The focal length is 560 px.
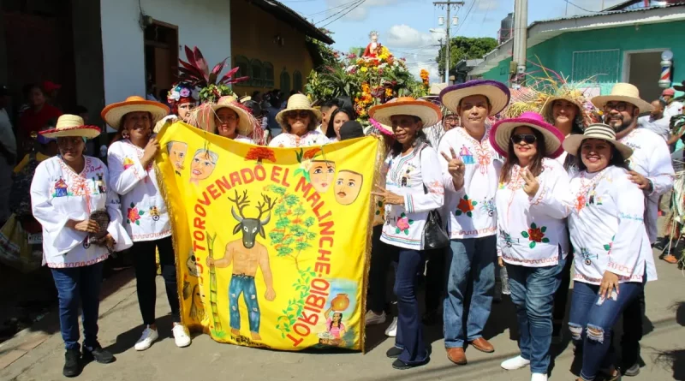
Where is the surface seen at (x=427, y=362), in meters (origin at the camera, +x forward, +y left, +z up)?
(4.01, -0.61, -1.24)

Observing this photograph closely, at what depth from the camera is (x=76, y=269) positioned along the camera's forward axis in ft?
12.5

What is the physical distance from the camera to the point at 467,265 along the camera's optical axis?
397 cm

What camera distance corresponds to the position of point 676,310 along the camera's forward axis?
5.04 m

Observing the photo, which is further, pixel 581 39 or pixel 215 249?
pixel 581 39

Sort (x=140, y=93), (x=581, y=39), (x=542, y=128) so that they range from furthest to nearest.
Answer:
(x=581, y=39) → (x=140, y=93) → (x=542, y=128)

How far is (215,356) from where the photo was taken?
4.09 m

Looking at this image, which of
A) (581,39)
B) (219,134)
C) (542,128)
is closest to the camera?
(542,128)

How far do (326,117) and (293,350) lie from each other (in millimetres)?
2543

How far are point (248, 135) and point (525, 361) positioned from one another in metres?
2.76

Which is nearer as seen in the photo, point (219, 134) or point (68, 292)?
point (68, 292)

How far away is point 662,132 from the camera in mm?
7891

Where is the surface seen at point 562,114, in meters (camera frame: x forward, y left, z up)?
(4.24, -1.68, 0.58)

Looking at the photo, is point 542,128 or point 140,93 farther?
point 140,93

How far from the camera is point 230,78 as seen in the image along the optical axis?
5.22m

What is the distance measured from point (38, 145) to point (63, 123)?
2592 millimetres

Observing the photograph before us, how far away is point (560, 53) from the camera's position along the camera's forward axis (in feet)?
54.9

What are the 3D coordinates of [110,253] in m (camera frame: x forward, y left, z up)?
(4.00, 1.67, -0.45)

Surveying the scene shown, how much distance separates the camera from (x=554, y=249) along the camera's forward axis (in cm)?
353

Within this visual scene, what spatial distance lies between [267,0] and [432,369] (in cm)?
1070

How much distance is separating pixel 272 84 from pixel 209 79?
11.6m

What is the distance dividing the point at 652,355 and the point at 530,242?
5.03 feet

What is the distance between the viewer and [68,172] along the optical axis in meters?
3.75
